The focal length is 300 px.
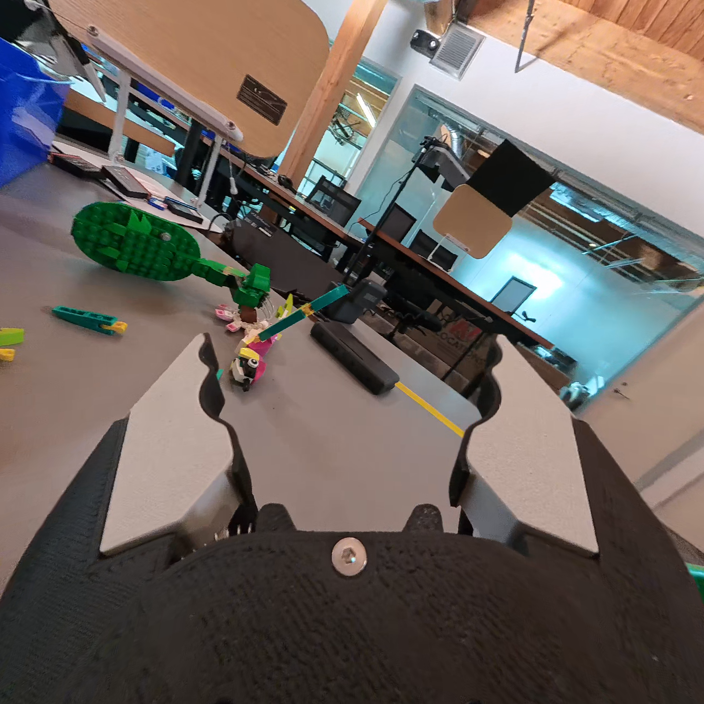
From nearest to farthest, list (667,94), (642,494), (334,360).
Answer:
(334,360)
(667,94)
(642,494)

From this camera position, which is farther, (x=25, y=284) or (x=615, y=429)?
(x=615, y=429)

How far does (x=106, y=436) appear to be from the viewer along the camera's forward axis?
78 mm

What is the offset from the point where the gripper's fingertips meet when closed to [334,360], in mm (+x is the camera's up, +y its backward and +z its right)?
(-25, -224, -21)

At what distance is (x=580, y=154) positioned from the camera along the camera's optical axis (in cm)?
297.2

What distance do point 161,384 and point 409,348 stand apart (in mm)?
3580

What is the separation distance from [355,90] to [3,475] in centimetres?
500.7

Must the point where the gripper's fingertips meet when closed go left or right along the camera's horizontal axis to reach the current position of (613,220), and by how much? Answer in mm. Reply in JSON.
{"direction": "right", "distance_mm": 2777}

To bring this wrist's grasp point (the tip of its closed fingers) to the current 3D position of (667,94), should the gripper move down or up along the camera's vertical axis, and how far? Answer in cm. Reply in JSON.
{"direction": "up", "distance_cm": 226.8}

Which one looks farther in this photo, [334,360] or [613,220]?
[613,220]

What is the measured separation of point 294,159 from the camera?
2641 mm

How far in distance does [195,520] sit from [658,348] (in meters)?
4.408

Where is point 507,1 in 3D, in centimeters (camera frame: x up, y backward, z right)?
(343.1, -289.2, 152.1)

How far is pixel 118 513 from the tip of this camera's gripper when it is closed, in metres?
0.114

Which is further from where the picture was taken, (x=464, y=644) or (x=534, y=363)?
(x=534, y=363)

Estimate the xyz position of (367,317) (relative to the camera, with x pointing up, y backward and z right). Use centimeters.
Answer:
(42.5, -366.2, 19.3)

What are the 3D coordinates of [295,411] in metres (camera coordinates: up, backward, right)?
(-0.051, -0.251, -0.048)

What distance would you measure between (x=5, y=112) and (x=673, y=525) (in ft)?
17.466

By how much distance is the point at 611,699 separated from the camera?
37 mm

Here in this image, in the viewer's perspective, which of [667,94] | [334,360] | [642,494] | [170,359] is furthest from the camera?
[642,494]

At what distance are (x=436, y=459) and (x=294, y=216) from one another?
6.213 ft

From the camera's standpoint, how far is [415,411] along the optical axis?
38.9 cm

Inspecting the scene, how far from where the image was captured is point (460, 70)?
10.343ft

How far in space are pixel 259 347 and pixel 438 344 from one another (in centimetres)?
386.8

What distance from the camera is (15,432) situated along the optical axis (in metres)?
0.131

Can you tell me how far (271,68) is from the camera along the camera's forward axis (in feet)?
1.529

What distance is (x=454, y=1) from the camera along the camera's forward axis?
2928 mm
